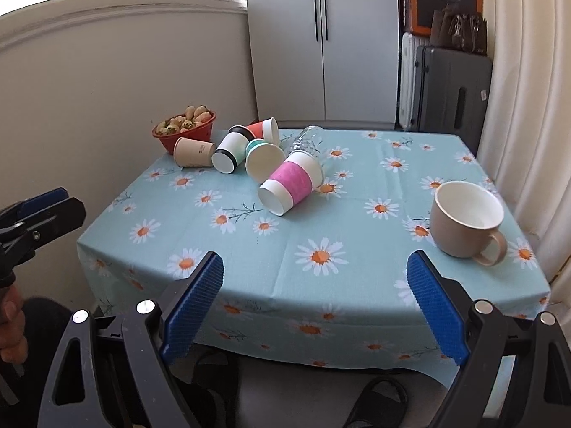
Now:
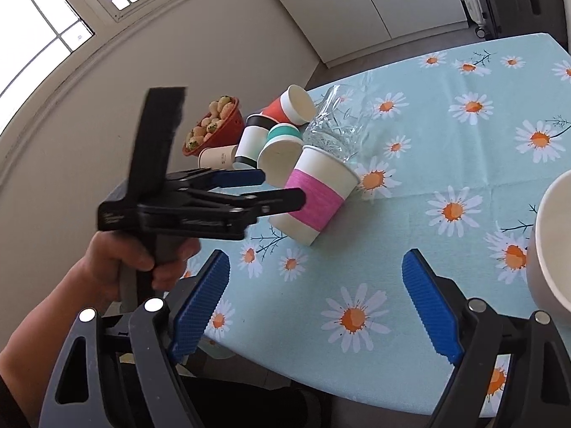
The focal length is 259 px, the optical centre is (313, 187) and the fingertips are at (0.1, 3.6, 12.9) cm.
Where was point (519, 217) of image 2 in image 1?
[421, 215]
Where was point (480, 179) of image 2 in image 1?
[397, 197]
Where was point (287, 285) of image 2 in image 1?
[261, 238]
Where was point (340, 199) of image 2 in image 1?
[311, 188]
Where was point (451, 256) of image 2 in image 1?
[381, 227]
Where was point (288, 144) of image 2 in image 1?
[274, 149]
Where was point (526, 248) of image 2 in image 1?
[427, 228]
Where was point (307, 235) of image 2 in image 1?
[284, 206]
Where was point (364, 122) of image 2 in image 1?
[321, 157]
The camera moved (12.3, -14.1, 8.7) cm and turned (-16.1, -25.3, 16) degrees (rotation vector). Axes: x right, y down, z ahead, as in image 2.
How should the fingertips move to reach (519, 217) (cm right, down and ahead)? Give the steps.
In image 1: (421, 215)
Lens distortion: too large to triangulate
Estimated depth ≈ 16.8 cm
Right of the camera ≈ 17.7 cm
Down from the camera ≈ 2.6 cm
Offset = (right, down, depth) - fingertips = (17.7, 2.6, 16.8) - (0.1, 3.6, 12.9) = (17.6, -1.0, 3.9) cm
Between the fingers? no
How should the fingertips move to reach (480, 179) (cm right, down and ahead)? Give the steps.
In image 1: (397, 197)
Lens distortion: noticeable, but triangulation still works here
Without the rotation = (397, 197) rotated by (16.1, 25.3, -16) degrees = (552, 61)
Disparity in y = 61 - 179 = -118 px
Pixels from centre = 61 - 187 = -126 px
Depth = (focal length × move down - pixels from centre × move ahead) / disparity = (259 × (-14.1) - (-126) × 8.7) / (-118) = (-3651.9 - (-1096.2)) / (-118) = -2555.7 / (-118) = 21.7 cm
Right of the camera ≈ 16.6 cm
Down from the camera ≈ -0.8 cm
Offset = (right, down, depth) - fingertips = (16.6, -0.8, 21.7) - (0.1, 3.6, 12.9) = (16.5, -4.4, 8.8) cm
Between the fingers? no
